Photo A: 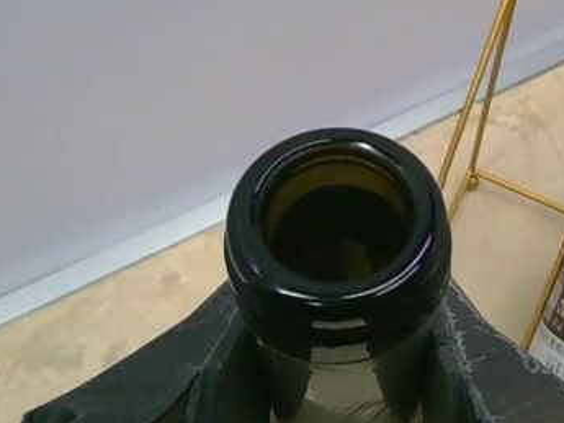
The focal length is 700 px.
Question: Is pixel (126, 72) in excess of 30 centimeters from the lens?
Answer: Yes.

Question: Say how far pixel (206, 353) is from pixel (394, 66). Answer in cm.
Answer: 51.0 centimeters.

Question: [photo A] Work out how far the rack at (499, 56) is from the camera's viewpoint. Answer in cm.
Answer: 44.9 centimeters.

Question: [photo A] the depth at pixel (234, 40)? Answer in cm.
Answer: 47.7 centimeters.

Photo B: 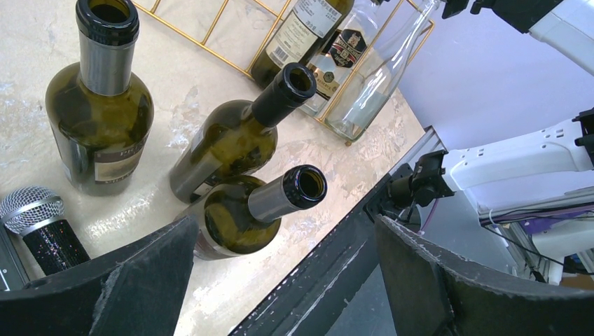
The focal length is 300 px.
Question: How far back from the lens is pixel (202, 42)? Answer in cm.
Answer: 50.1 centimeters.

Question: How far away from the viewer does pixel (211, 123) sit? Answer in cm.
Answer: 28.0 centimeters.

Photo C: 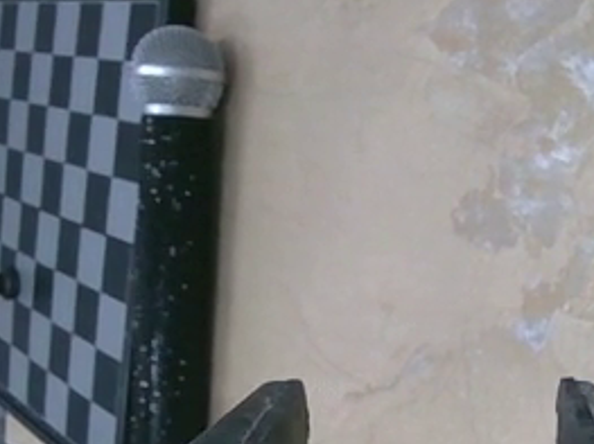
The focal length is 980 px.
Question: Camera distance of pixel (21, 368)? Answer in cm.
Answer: 73.8 centimeters.

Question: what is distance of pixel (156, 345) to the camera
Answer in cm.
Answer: 55.6 centimeters.

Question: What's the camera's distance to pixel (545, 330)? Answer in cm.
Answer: 37.1 centimeters.

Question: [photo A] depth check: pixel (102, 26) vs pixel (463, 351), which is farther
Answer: Pixel (102, 26).

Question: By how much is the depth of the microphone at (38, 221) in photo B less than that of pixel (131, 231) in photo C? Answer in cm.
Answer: 29.8 centimeters.

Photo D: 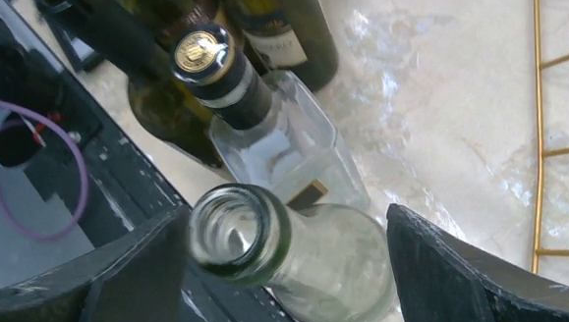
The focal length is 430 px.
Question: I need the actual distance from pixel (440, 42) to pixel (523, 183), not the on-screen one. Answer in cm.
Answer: 16.6 centimeters.

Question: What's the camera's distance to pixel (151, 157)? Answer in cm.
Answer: 50.7 centimeters.

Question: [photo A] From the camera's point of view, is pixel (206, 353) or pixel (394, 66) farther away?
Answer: Pixel (394, 66).

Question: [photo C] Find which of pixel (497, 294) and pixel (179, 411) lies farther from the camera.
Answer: Pixel (179, 411).

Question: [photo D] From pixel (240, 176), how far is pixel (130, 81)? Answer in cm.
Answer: 9.2 centimeters.

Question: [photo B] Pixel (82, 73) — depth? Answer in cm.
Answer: 19.3 centimeters.

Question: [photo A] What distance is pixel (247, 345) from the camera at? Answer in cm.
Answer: 11.2 centimeters.

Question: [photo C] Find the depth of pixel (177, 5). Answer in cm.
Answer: 58.2 centimeters.

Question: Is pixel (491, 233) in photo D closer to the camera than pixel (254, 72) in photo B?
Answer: Yes.

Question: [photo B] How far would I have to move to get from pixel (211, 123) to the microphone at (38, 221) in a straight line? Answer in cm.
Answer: 20.8 centimeters.

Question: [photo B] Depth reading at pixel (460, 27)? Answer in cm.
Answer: 68.6 centimeters.

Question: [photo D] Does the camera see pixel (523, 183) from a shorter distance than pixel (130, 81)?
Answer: No.

